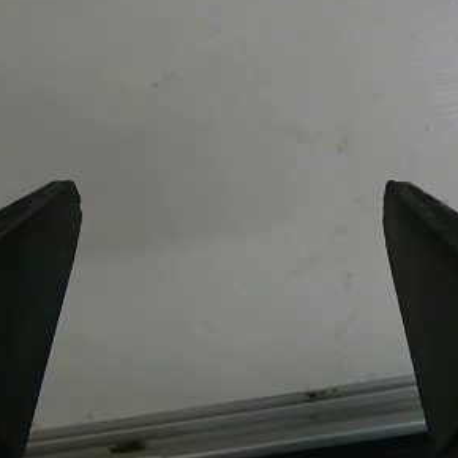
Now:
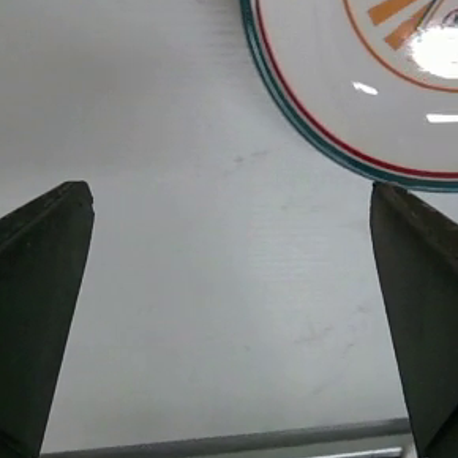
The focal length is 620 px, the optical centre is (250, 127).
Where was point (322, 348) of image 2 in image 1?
[317, 280]
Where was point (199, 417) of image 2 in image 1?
[228, 373]
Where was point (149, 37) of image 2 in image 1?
out of view
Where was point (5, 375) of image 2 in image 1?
on the gripper
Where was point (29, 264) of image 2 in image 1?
on the gripper
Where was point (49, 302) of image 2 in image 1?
on the gripper
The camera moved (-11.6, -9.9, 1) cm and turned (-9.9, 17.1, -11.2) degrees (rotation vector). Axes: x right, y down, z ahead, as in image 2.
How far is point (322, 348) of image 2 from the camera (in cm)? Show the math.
Match in image 1: (317, 280)
Lens distortion: small
Without the rotation = (317, 280) rotated by (9.9, -17.1, 11.2) degrees = (111, 163)
Parallax in x = 111 − 322 = -211 px
Pixels from centre = 111 − 250 = -139 px
Depth = (focal length × move right − pixels from centre × move ahead) / parallax = (620 × (-11.6) − (-139) × 1) / (-211) = (-7192 − (-139)) / (-211) = -7053 / (-211) = 33.4 cm
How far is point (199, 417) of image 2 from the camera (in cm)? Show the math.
Match in image 1: (228, 373)
Lens distortion: small
Without the rotation = (228, 373) rotated by (9.9, -17.1, 11.2) degrees = (3, 241)
Parallax in x = 3 − 199 = -196 px
Pixels from centre = 3 − 250 = -247 px
Depth = (focal length × move right − pixels from centre × move ahead) / parallax = (620 × (-11.6) − (-247) × 1) / (-196) = (-7192 − (-247)) / (-196) = -6945 / (-196) = 35.4 cm
